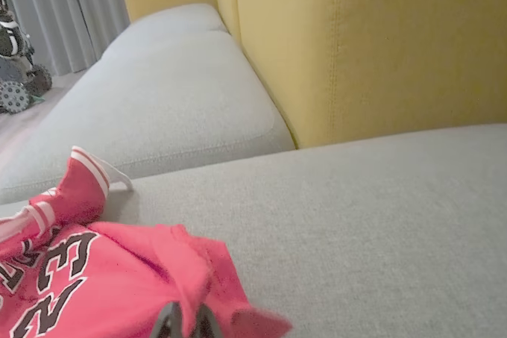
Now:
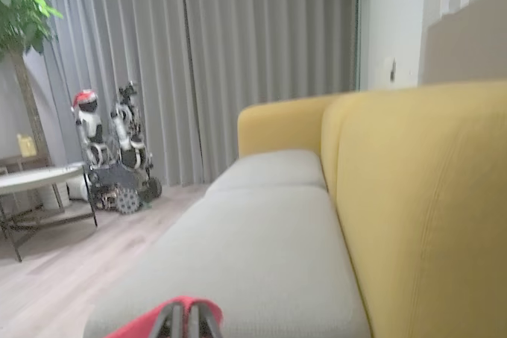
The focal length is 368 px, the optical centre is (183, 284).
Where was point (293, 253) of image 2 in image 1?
[205, 81]
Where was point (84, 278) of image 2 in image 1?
out of view
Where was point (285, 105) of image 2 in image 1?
out of view
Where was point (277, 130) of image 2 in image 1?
out of view
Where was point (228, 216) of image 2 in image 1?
[129, 68]
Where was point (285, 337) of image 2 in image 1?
[212, 154]
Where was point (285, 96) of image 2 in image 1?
out of view
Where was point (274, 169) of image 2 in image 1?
[171, 23]
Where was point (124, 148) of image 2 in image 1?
out of view
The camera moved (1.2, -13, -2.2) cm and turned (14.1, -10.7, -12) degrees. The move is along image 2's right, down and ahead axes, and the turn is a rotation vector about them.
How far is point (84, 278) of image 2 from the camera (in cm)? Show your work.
In image 1: out of view, so can't triangulate
Estimated depth ~ 186.5 cm
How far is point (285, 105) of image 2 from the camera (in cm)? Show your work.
In image 1: out of view, so can't triangulate
Estimated depth ~ 258.6 cm
